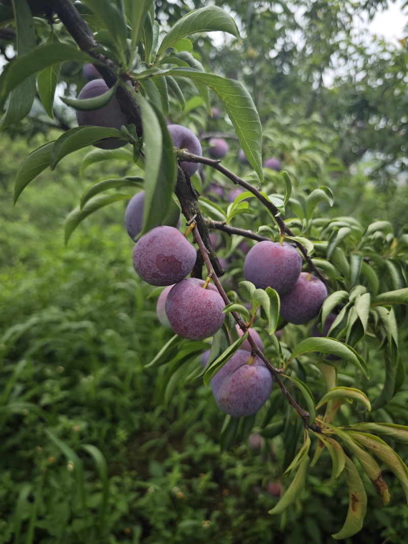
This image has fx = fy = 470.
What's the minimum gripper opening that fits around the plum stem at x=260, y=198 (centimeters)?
0.5 centimetres
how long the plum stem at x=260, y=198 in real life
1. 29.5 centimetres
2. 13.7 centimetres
2
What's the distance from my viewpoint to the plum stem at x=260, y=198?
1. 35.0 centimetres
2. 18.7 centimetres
1
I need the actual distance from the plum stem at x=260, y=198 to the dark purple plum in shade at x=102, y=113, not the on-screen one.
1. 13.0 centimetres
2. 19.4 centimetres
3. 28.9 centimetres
1
